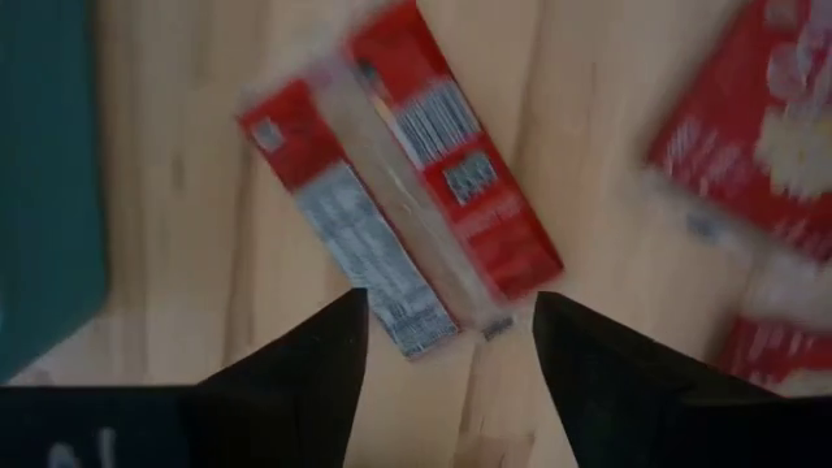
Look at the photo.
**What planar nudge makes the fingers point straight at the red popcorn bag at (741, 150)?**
13.5 cm right, 2.9 cm up

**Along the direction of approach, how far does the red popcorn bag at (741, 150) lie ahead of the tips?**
9.4 cm

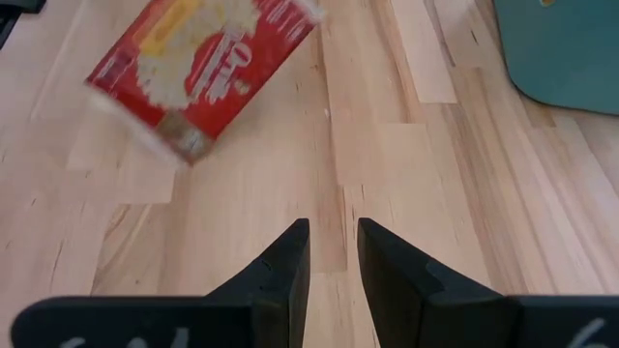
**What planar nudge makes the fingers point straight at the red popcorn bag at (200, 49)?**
8.7 cm left, 6.1 cm up

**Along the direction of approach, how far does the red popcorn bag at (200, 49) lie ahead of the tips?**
14.3 cm

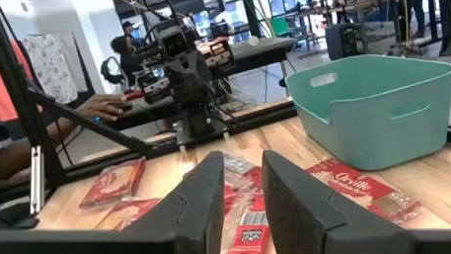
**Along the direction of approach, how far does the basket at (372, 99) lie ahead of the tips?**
29.4 cm

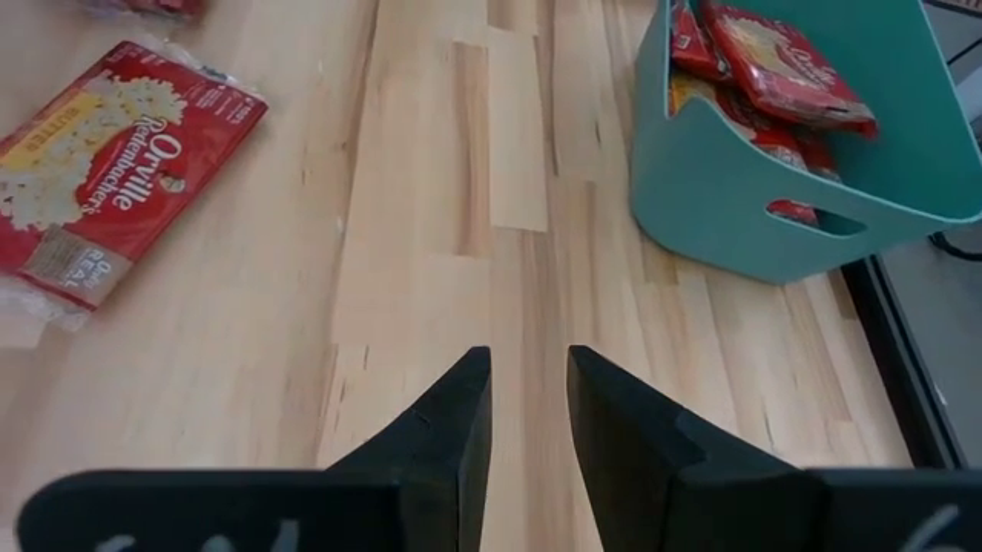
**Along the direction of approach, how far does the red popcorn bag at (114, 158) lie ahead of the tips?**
18.8 cm

